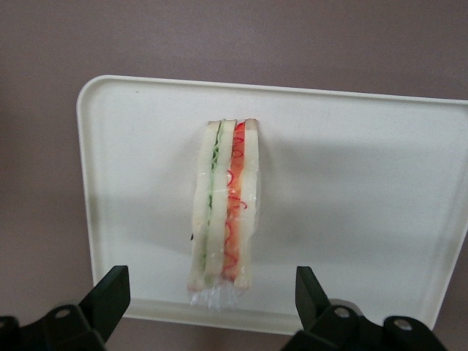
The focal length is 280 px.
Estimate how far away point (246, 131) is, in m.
0.25
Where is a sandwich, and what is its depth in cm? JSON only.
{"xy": [225, 205], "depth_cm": 21.5}
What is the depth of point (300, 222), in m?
0.29
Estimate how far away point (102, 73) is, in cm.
26.3
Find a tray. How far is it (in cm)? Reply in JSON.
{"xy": [365, 219], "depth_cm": 28.4}
